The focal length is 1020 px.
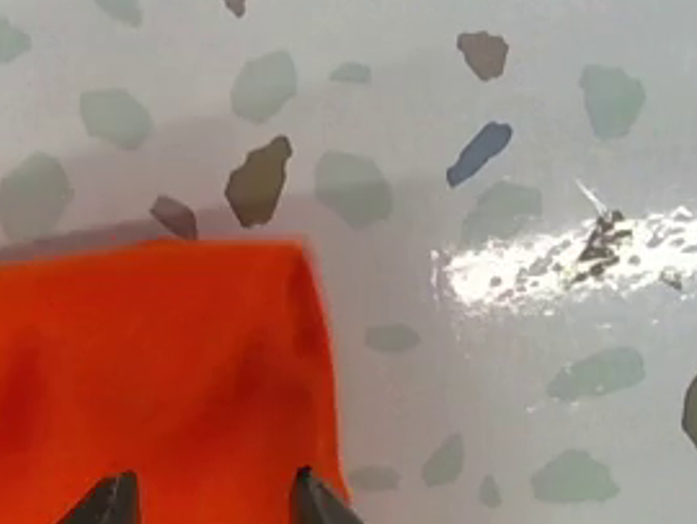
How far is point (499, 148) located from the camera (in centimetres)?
22.0

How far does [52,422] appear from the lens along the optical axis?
20.8 centimetres

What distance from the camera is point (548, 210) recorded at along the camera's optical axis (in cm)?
22.4

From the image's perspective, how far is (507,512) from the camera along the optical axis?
243 mm

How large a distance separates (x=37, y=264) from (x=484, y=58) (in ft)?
0.33

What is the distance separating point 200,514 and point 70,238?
0.222ft

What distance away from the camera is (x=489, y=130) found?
0.22 m

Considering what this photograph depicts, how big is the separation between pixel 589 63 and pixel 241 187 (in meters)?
0.07

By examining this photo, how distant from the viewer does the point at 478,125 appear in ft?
0.72

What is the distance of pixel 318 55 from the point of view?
0.21 metres

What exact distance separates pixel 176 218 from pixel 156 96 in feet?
0.09

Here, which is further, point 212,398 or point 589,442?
point 589,442

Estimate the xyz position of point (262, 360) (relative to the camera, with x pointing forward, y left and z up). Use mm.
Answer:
(214, 18, -21)

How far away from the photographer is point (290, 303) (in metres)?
0.22

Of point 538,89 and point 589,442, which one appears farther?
point 589,442

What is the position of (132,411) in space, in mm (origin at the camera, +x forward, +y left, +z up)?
(208, 45, -31)

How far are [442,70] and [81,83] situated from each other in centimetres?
7.5

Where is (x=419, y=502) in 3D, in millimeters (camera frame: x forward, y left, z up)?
(242, -17, -57)

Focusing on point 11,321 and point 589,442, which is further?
point 589,442

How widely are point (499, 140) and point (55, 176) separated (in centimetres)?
9.4

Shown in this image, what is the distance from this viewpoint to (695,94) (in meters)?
0.22
